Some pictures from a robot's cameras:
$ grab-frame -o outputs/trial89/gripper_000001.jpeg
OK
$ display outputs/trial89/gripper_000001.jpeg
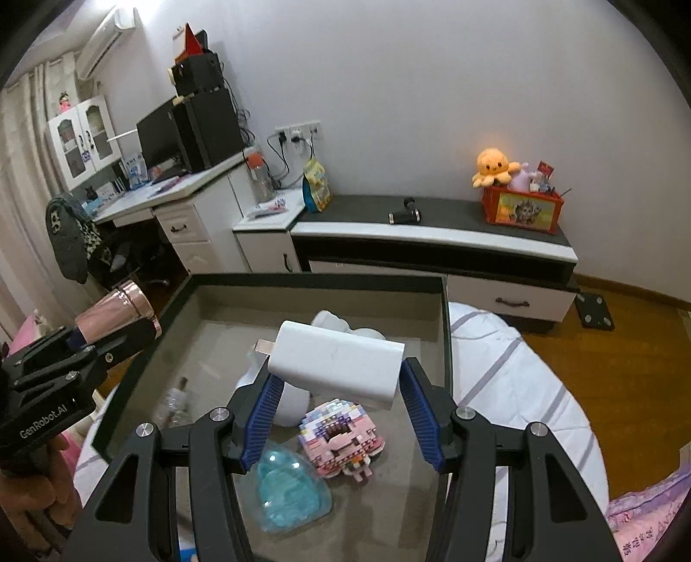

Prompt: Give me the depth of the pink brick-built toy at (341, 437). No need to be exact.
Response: around 16 cm

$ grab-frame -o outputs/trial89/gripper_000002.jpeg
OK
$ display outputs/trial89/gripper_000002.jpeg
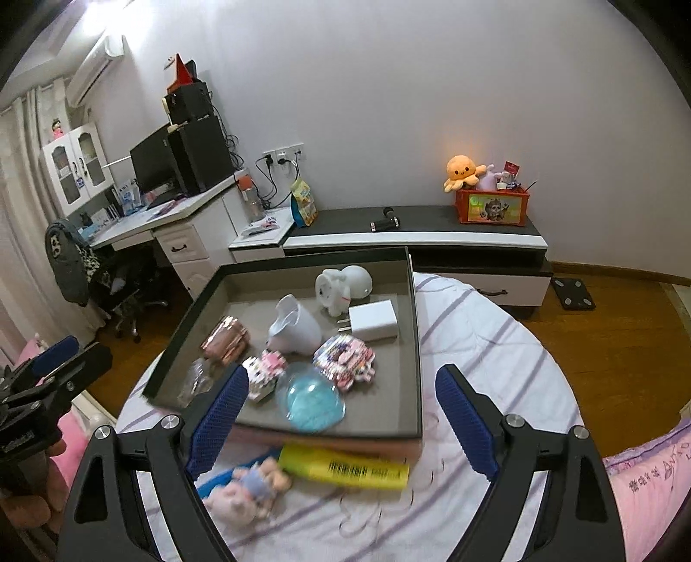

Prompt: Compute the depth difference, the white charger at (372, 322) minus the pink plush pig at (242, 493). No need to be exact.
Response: around 12 cm

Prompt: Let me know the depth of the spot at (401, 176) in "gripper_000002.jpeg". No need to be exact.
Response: around 118 cm

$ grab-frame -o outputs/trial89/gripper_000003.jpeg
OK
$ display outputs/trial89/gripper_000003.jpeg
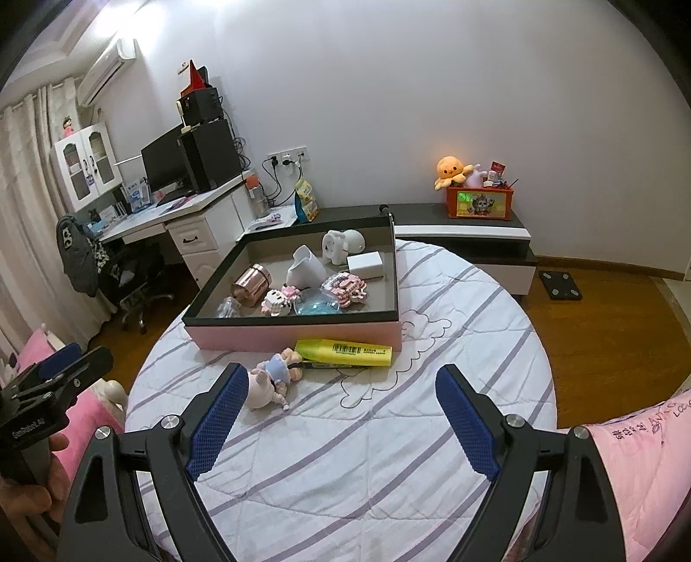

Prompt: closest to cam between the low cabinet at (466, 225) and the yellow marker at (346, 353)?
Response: the yellow marker

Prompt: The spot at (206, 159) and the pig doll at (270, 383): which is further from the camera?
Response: the spot at (206, 159)

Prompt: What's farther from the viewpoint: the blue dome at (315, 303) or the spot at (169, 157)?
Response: the spot at (169, 157)

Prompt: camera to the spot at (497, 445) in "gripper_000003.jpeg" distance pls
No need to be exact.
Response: around 6 cm

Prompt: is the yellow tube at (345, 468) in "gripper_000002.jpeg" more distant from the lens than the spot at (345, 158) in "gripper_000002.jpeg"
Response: no

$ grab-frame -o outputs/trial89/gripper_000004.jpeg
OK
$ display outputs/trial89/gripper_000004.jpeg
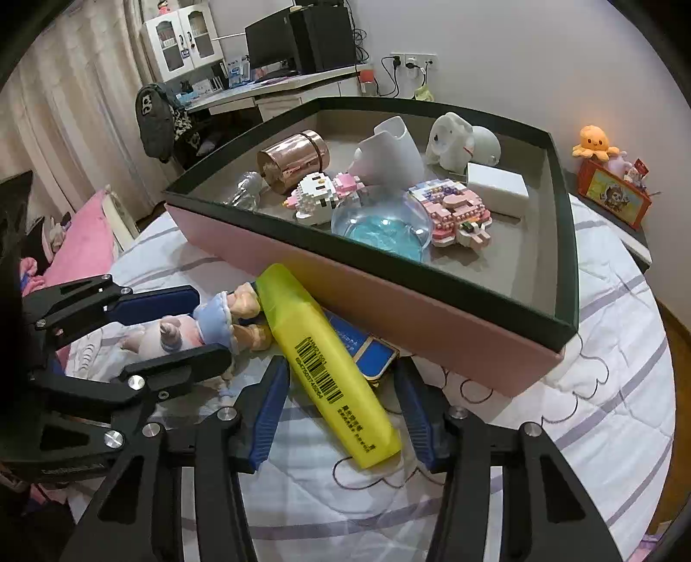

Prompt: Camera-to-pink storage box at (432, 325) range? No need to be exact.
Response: around 10 cm

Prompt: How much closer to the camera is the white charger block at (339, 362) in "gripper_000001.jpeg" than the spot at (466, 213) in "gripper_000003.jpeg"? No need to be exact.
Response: 103 cm

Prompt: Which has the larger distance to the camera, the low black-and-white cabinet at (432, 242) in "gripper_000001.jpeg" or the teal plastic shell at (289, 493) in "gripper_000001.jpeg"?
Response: the low black-and-white cabinet

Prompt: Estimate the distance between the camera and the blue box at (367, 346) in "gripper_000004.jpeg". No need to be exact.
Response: around 11 cm

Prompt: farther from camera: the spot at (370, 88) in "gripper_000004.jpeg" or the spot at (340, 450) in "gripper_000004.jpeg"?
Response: the spot at (370, 88) in "gripper_000004.jpeg"

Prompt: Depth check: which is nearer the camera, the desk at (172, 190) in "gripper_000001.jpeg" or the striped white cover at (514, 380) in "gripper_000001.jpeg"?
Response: the striped white cover

